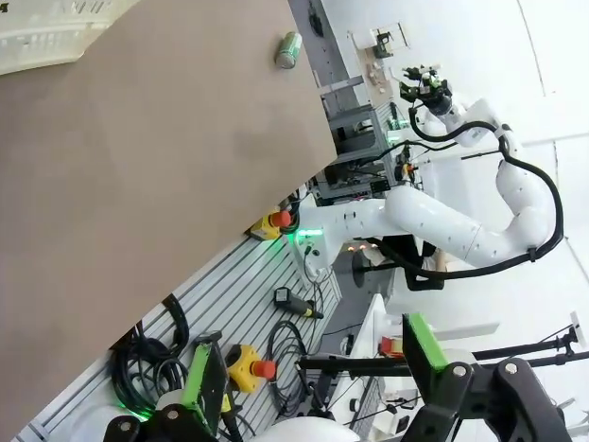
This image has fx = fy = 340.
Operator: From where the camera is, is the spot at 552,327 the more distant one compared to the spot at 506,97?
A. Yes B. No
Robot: B
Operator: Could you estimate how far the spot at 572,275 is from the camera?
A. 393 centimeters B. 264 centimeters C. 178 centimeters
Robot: B
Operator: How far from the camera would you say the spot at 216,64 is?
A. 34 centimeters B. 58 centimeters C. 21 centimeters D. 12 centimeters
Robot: B
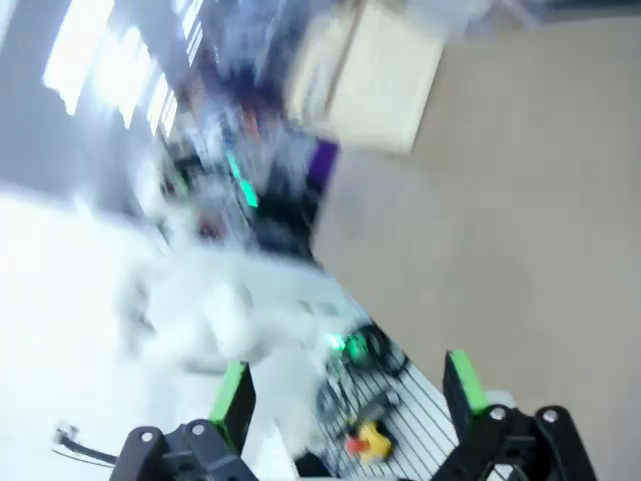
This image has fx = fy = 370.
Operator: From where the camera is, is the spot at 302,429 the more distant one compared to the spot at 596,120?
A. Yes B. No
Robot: A
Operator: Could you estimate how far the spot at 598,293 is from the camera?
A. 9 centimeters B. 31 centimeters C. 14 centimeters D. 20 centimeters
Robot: B
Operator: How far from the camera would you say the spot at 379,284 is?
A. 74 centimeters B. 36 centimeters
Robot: A
